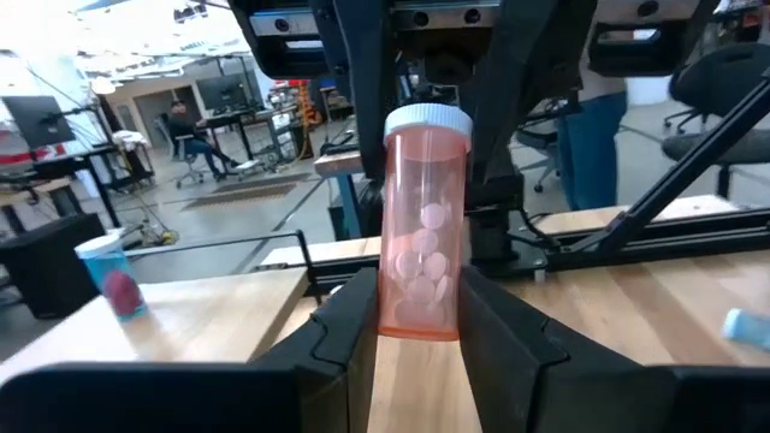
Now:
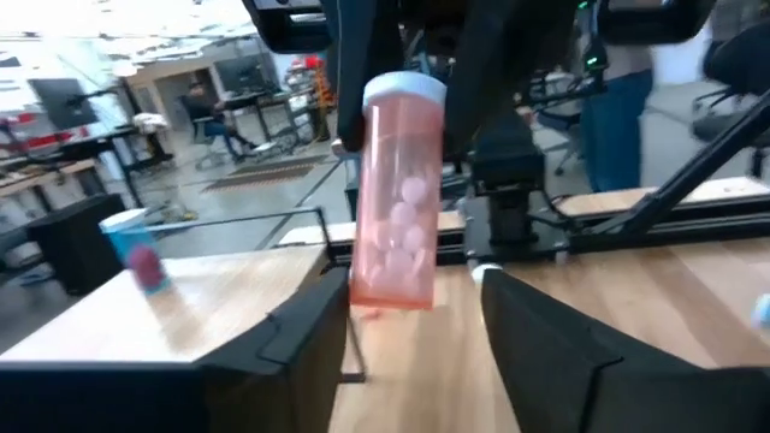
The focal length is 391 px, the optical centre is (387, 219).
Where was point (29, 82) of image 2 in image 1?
[3, 99]
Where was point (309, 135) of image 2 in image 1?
[292, 153]
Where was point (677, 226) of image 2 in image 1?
[650, 244]
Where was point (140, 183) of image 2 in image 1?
[117, 201]
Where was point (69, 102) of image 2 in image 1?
[44, 120]
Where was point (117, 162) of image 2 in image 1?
[94, 181]
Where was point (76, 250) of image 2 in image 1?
[48, 272]
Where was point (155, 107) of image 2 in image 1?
[135, 125]
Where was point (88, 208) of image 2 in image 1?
[62, 229]
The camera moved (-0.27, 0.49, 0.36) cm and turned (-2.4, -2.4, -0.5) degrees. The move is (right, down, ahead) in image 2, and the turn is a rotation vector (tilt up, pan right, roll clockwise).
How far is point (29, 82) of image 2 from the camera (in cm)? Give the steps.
Match in image 1: (3, 99)
Lens distortion: small
Corrected for the turn = (3, 99) rotated by (2.4, 2.4, 0.5) degrees = (30, 83)
Parallax in x = 30 - 29 = 1 px, too small to triangulate
Depth by eye ≈ 302.9 cm
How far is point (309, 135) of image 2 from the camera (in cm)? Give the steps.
Match in image 1: (292, 153)
Lens distortion: small
Corrected for the turn = (292, 153) rotated by (2.4, 2.4, 0.5) degrees = (309, 136)
Parallax in y = 136 - 135 = 1 px, too small to triangulate
Depth by eye ≈ 526.6 cm
